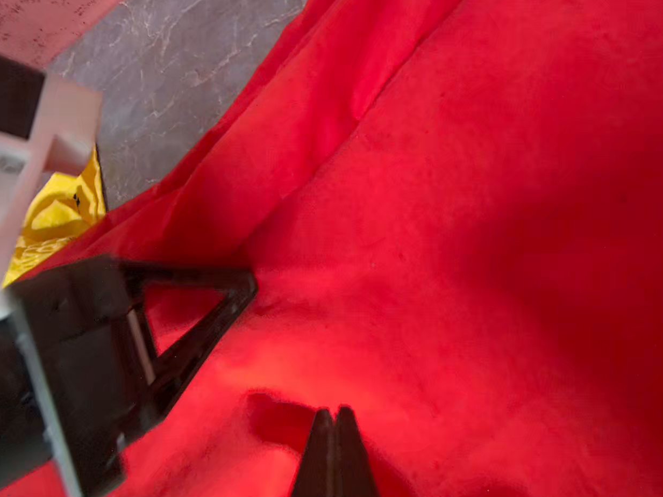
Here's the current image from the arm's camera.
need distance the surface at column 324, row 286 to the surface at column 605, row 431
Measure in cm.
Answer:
11.1
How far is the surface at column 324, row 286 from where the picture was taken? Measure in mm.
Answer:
174
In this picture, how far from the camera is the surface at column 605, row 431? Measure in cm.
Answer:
11.7
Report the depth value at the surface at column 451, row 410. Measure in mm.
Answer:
142
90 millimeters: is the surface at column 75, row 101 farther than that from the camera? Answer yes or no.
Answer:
yes
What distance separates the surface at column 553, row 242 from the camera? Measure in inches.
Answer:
5.0
